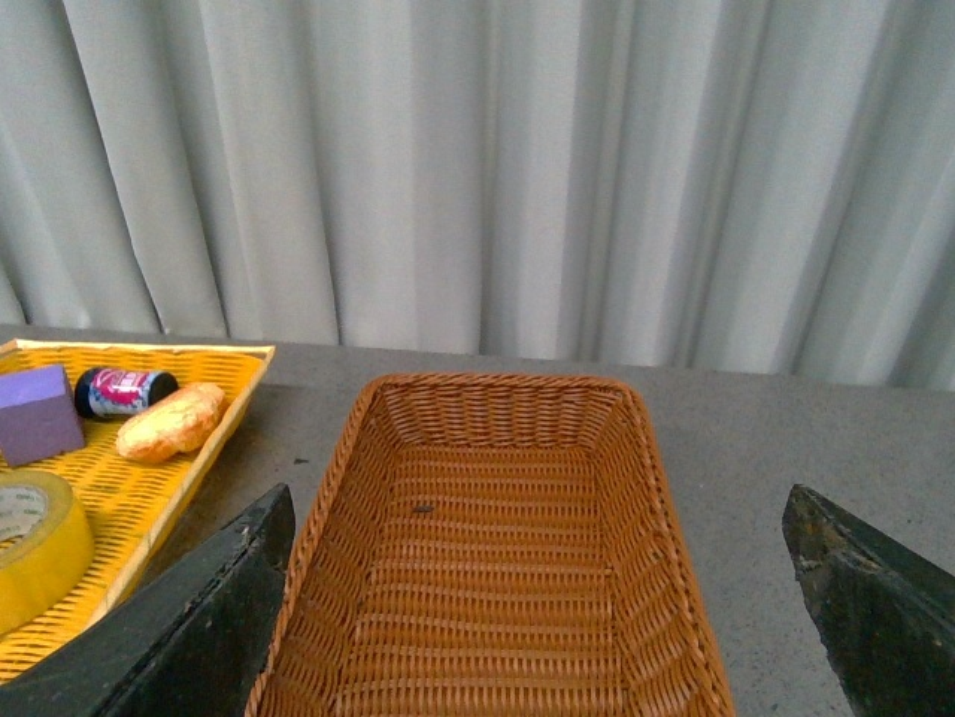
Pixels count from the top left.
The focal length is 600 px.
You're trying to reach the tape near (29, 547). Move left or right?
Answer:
Left
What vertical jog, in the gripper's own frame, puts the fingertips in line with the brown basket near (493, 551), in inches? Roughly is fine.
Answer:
Down 10 in
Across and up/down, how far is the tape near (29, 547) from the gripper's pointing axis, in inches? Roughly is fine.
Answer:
Left 12 in, then down 9 in
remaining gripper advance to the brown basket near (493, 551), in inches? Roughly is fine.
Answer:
Roughly 9 in
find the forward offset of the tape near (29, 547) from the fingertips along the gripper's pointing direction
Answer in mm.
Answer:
Roughly 195 mm
